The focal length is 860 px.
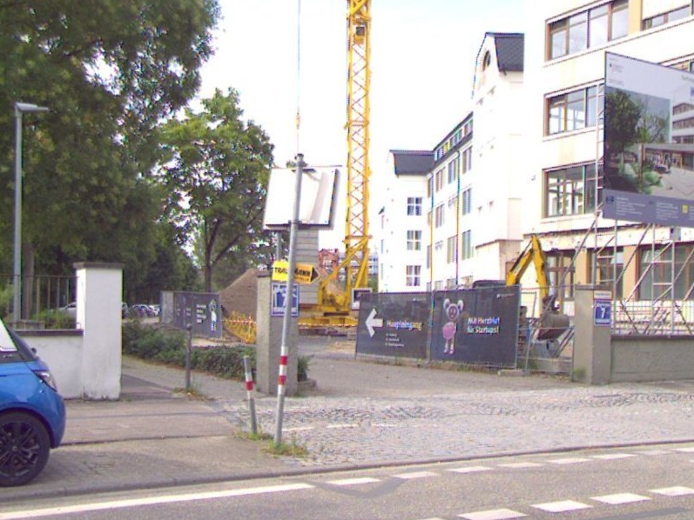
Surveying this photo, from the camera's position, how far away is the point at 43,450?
322 inches

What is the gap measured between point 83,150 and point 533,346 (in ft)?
36.4

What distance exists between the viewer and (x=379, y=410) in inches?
473

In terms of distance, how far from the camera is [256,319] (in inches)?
547

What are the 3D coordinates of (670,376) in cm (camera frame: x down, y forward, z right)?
(241, 1874, 683)

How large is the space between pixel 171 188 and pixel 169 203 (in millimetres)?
892

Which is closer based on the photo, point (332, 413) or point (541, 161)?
point (332, 413)

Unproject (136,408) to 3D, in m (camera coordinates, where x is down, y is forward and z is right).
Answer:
(1.86, 10.92, -2.75)

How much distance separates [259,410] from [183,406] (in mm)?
1054

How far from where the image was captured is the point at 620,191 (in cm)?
1957

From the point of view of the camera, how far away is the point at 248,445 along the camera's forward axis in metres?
8.98

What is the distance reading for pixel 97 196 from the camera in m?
18.3

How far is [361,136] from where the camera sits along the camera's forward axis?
142 feet

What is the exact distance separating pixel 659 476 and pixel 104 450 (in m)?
5.30

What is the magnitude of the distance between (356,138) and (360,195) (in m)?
2.72

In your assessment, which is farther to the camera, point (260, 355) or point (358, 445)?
point (260, 355)

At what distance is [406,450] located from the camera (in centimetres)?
936

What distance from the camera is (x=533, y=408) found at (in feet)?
44.0

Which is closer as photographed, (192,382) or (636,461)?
(636,461)

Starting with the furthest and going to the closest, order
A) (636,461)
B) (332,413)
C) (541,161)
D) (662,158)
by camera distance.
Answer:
(541,161) → (662,158) → (332,413) → (636,461)

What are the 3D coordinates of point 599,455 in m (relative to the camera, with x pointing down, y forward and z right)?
(2.00, 9.21, 2.66)

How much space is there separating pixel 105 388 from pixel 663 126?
14373 mm

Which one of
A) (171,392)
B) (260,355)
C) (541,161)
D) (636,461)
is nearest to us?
(636,461)
